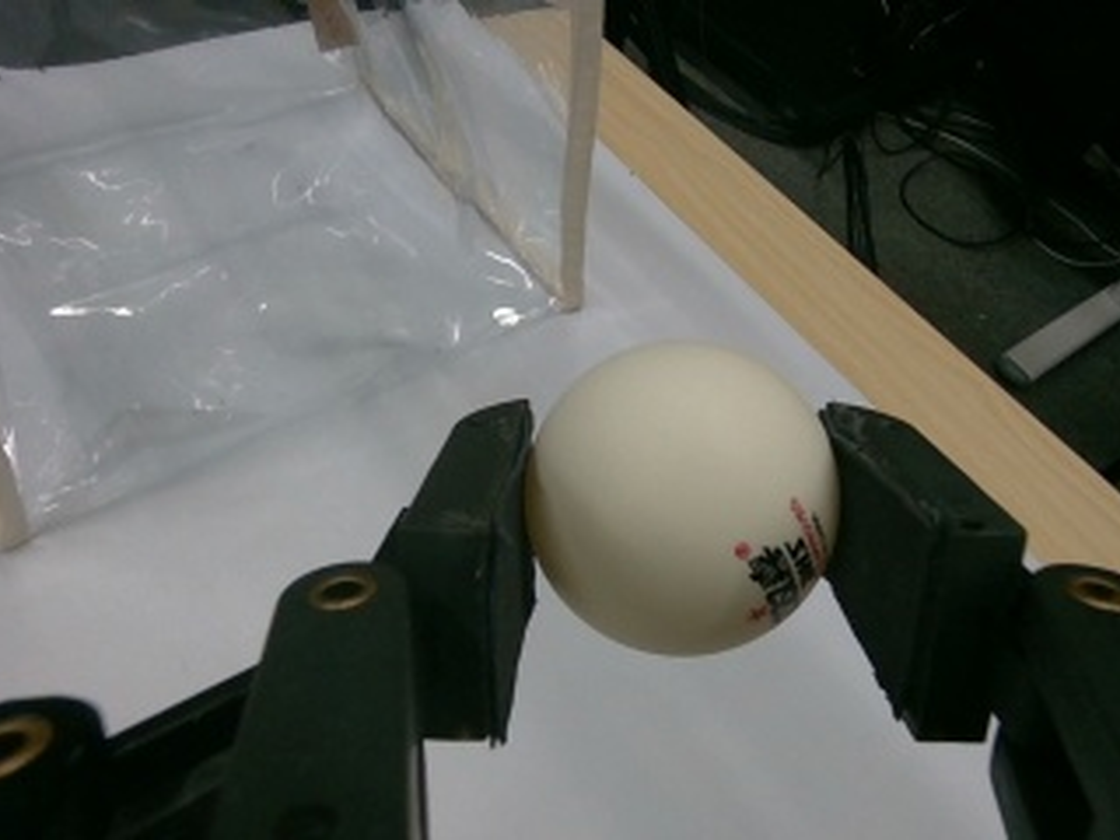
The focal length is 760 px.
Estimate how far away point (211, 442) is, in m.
0.292
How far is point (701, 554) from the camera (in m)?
0.078
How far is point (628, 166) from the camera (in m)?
0.464
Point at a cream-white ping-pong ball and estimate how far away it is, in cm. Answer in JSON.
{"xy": [680, 488], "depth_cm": 7.9}
